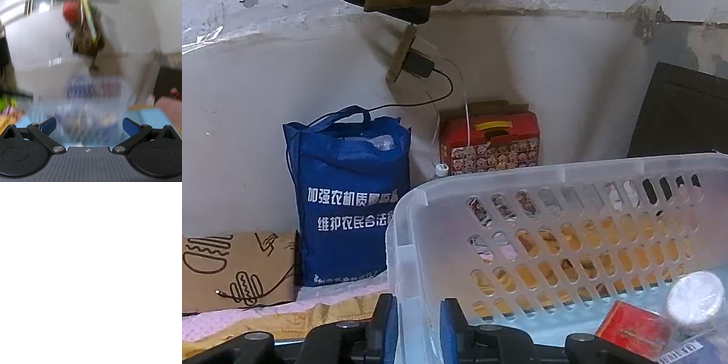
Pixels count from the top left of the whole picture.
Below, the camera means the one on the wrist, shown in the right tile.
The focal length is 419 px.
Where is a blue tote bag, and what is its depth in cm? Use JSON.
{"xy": [349, 201], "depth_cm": 87.5}
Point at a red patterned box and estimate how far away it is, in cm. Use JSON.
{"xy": [489, 146], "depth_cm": 105.7}
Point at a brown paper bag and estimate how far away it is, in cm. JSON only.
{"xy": [231, 272], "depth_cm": 90.3}
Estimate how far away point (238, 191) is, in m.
0.937
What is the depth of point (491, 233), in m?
0.282
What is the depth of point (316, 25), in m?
0.844
